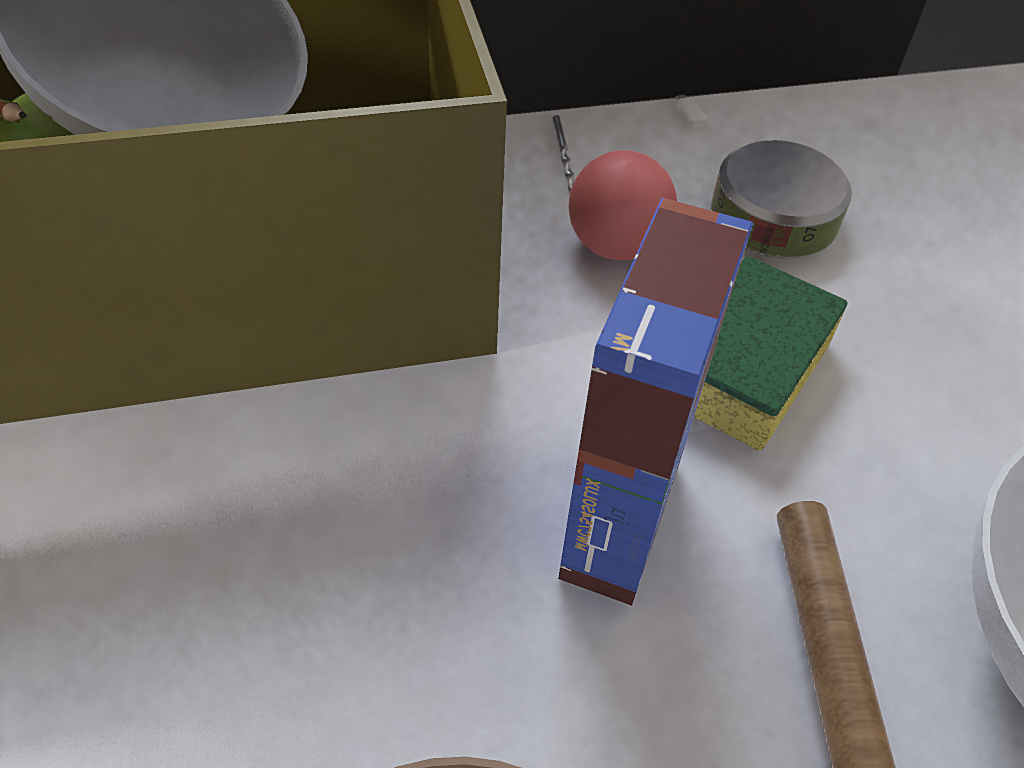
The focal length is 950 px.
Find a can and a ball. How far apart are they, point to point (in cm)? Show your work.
Can: at (783, 197), depth: about 59.8 cm
Ball: at (617, 202), depth: about 55.7 cm
Difference across the image: about 10.9 cm
Depth difference = 59.8 - 55.7 = 4.1 cm
Straight-line distance = sqrt(difference across the image^2 + depth difference^2) = sqrt(10.9^2 + 4.1^2) = 11.6 cm
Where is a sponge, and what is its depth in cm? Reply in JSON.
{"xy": [765, 351], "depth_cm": 51.1}
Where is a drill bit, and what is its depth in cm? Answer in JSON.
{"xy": [563, 149], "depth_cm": 66.7}
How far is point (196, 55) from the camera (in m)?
0.507
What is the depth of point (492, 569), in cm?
46.4
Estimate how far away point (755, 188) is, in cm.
60.2
